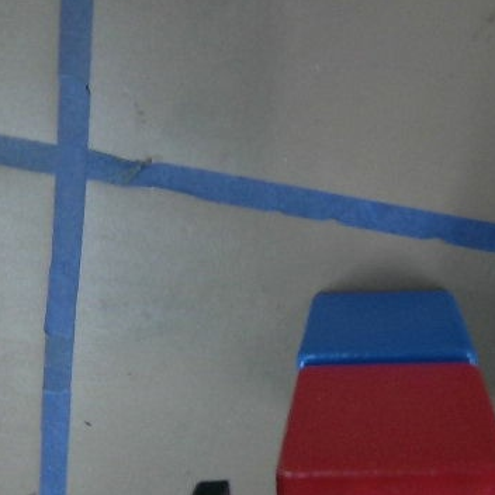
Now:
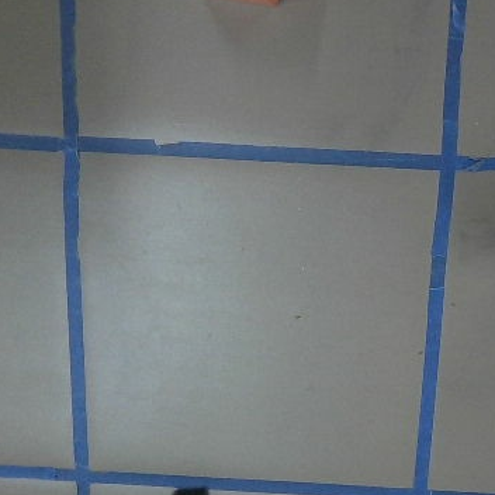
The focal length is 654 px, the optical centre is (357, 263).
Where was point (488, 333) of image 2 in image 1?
[151, 479]
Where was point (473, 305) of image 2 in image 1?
[123, 429]
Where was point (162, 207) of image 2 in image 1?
out of view
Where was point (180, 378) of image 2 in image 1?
out of view
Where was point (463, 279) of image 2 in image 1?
[104, 381]
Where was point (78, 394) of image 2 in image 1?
out of view
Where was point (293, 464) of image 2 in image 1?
out of view
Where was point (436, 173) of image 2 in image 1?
[48, 180]
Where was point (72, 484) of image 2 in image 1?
out of view
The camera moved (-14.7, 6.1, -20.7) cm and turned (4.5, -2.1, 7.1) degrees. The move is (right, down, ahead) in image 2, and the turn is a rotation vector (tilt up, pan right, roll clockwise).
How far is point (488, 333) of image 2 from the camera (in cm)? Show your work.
Same point in image 1: (151, 479)
Lens distortion: small
Corrected for the turn = (151, 479) rotated by (-4.5, 2.1, -7.1) degrees = (203, 558)
Shift in x = 203 - 488 = -285 px
Pixels from centre = 203 - 357 = -154 px
Depth = (focal length × move right - pixels from centre × move ahead) / shift = (654 × (-14.7) - (-154) × (-20.7)) / (-285) = (-9613.8 - 3187.8) / (-285) = -12801.6 / (-285) = 44.9 cm
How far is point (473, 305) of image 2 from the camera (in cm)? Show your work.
Same point in image 1: (123, 429)
Lens distortion: small
Corrected for the turn = (123, 429) rotated by (-4.5, 2.1, -7.1) degrees = (170, 509)
Shift in x = 170 - 473 = -303 px
Pixels from centre = 170 - 357 = -187 px
Depth = (focal length × move right - pixels from centre × move ahead) / shift = (654 × (-14.7) - (-187) × (-20.7)) / (-303) = (-9613.8 - 3870.9) / (-303) = -13484.7 / (-303) = 44.5 cm
